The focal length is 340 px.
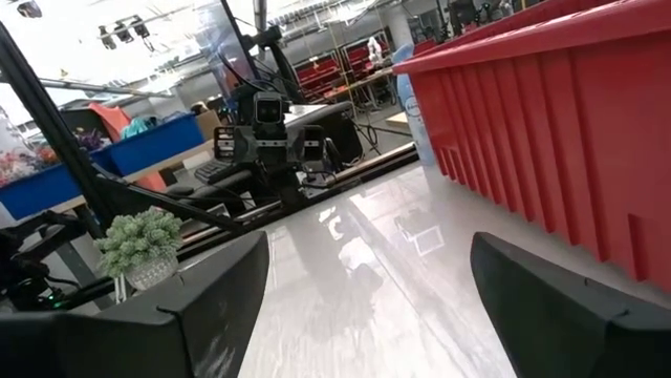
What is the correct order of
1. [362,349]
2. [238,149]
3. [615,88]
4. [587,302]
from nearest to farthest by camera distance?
[587,302] < [615,88] < [362,349] < [238,149]

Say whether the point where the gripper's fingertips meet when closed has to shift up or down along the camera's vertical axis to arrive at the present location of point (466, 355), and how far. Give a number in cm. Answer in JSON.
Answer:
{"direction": "down", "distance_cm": 11.1}

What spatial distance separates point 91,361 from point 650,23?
0.26 m

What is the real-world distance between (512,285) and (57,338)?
3.42 inches

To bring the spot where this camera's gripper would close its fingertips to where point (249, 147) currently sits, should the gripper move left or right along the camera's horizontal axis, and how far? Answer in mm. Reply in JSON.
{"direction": "left", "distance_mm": 166}

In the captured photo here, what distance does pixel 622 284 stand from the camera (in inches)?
10.66

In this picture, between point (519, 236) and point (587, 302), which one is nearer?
point (587, 302)

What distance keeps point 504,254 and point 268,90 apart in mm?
590

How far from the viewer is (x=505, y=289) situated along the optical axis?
0.282ft

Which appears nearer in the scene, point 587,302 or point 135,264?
point 587,302

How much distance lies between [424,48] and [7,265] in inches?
36.71

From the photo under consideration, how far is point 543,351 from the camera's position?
0.239 ft

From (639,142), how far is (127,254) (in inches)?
29.36

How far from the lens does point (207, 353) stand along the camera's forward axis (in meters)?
0.07

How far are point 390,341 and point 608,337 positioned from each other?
0.894 ft

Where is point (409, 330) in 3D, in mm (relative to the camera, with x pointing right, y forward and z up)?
(64, 309, -128)

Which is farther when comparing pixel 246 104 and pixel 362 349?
pixel 246 104

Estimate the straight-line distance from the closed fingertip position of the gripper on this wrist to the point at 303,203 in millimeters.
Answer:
654

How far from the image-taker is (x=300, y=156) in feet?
2.09

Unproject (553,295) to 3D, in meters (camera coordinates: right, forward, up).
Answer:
(0.044, 0.070, -0.022)

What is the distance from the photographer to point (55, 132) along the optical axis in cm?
63.0

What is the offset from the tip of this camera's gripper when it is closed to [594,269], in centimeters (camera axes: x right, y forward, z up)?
(21.5, 18.6, -5.1)

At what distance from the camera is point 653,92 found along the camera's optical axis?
19.1 cm

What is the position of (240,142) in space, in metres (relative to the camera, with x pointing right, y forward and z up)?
(-0.167, 0.572, 0.082)

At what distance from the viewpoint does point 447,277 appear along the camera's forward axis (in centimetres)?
35.5

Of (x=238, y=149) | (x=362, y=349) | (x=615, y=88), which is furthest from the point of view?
(x=238, y=149)

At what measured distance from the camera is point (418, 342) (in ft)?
0.96
